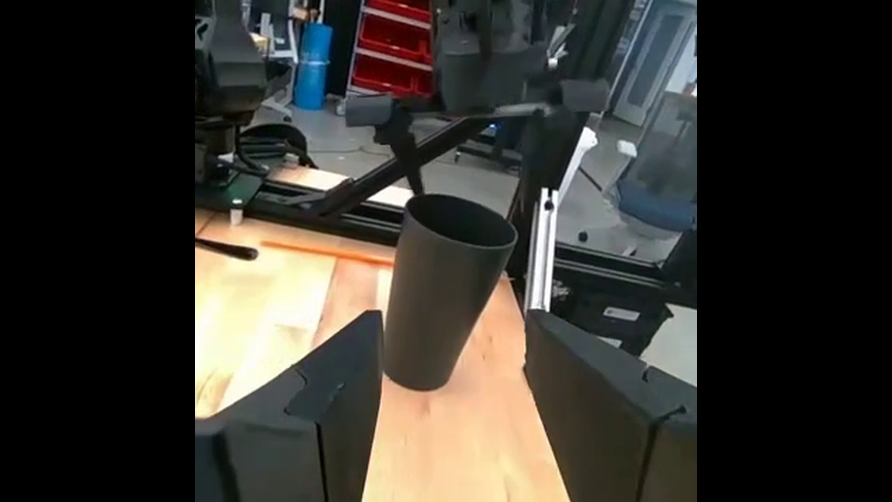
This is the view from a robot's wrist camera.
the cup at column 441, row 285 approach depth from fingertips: 164 mm.
